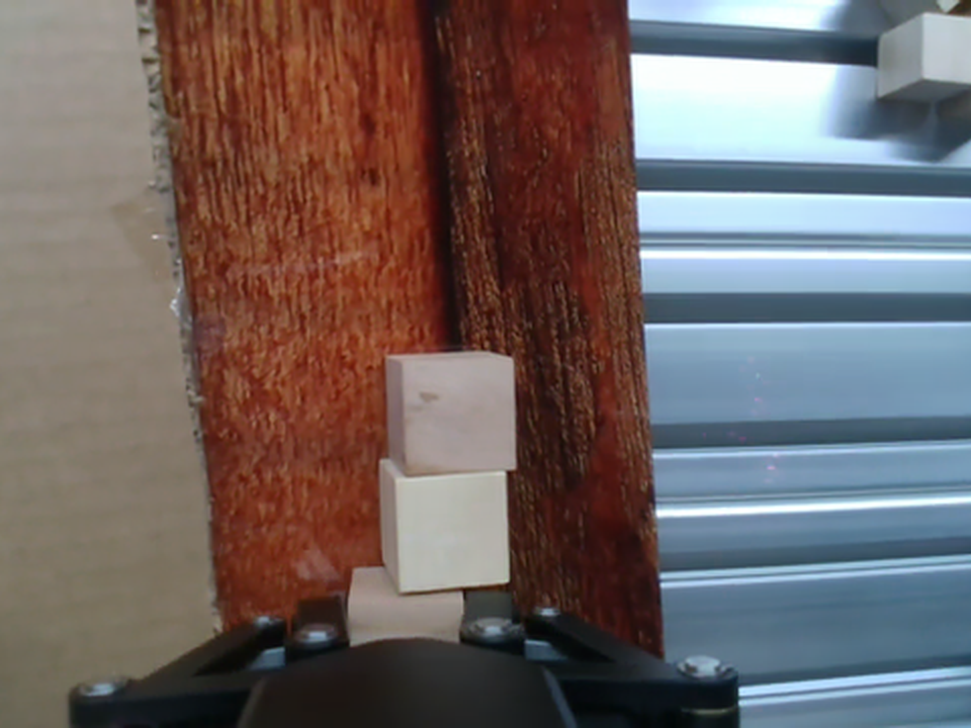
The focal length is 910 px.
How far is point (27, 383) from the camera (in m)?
0.24
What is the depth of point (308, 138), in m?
0.25
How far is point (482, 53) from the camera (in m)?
0.26
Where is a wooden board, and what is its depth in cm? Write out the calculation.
Pixel: (533, 53)
Opposite edges: (461, 331), (642, 321)
Size in pixels = sqrt((642 - 461)^2 + (331 - 321)^2) = 181 px
Physical size: about 5.6 cm
Distance from the camera = focal length * physical size / size in pixels = 910 * 5.6 / 181 = 28.2 cm
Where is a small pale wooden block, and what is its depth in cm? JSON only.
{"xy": [929, 49], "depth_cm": 26.6}
